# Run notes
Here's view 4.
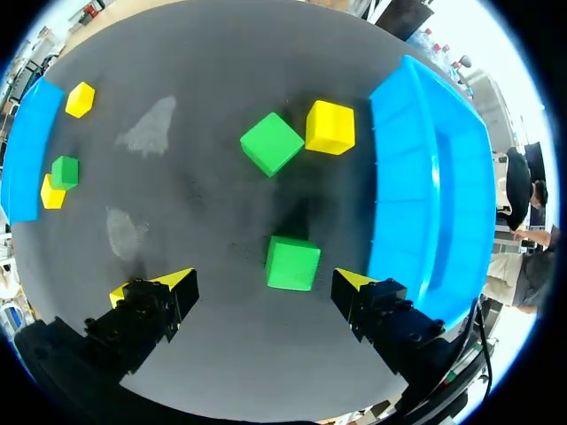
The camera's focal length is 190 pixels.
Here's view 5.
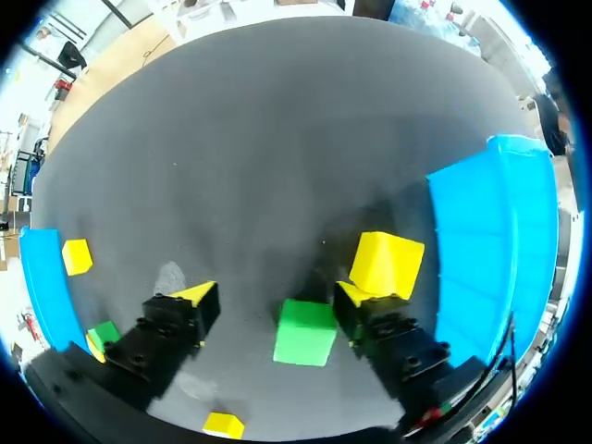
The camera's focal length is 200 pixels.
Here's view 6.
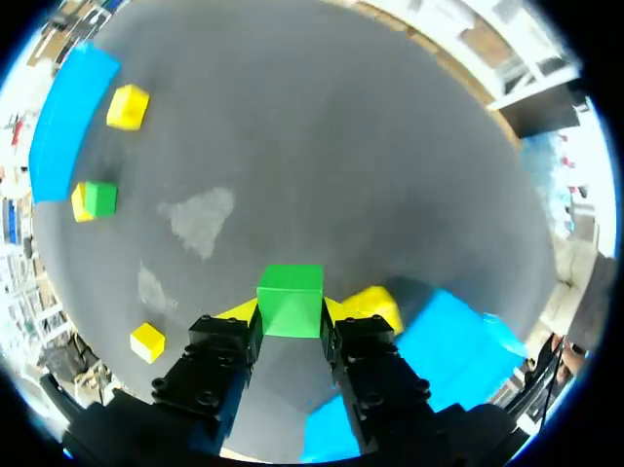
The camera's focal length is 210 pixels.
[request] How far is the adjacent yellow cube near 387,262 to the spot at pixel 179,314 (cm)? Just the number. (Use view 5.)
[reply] 9.1
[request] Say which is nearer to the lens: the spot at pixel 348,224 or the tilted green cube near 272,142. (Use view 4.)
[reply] tilted green cube near 272,142
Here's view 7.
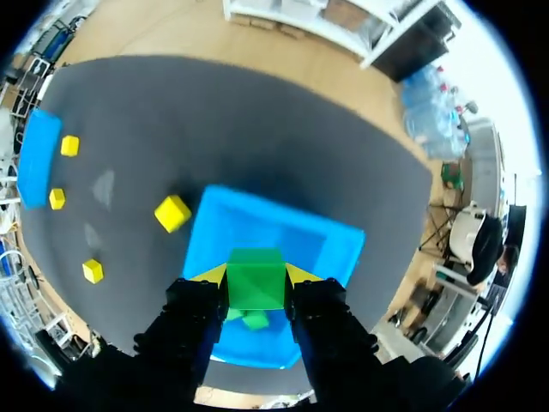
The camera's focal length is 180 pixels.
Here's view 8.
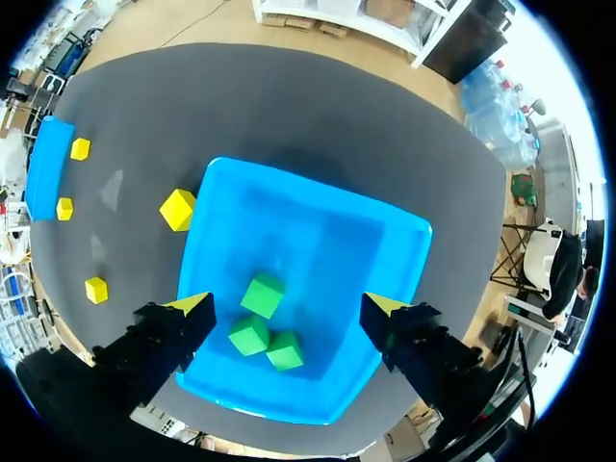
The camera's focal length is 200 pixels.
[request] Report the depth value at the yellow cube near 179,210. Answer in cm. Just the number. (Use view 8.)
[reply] 17.2
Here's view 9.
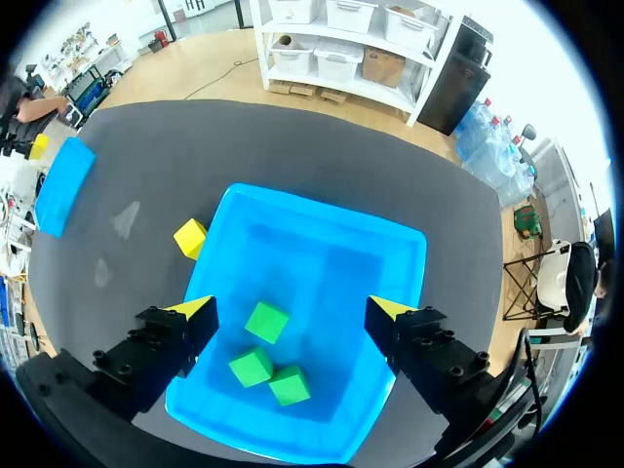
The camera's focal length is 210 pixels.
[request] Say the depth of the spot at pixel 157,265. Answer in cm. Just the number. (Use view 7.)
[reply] 22.7
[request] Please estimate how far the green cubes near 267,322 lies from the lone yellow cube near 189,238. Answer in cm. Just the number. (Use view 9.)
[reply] 11.6
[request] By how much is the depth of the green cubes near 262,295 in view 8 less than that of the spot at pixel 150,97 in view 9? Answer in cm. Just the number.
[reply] 127.1
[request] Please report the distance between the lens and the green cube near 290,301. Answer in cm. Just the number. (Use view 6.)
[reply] 10.4
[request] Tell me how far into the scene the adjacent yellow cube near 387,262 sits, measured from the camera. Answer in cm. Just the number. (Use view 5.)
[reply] 7.9
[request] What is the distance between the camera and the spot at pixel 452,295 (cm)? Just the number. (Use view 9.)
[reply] 19.5
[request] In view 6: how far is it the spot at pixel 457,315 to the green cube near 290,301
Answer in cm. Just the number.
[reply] 11.9
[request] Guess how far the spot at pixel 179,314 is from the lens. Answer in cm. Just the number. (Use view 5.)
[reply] 6.1
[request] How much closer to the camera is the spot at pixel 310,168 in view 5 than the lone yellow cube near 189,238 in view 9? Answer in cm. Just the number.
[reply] 8.0
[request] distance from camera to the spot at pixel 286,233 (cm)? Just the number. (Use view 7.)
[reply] 22.9
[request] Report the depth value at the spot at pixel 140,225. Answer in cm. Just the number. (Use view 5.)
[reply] 12.3
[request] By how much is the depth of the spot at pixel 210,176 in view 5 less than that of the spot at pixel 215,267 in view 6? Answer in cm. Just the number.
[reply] 3.5
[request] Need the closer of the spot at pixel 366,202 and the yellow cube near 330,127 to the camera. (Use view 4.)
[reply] yellow cube near 330,127
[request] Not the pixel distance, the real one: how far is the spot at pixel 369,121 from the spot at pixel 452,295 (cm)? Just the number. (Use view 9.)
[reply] 128.5
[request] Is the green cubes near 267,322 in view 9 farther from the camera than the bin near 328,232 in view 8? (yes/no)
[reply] No
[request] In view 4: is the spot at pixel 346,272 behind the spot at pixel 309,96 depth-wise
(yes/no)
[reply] No
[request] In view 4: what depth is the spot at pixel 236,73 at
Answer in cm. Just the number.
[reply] 13.5
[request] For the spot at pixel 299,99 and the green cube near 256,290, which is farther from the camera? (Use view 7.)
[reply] spot at pixel 299,99
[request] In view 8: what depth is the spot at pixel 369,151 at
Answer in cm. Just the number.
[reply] 19.5
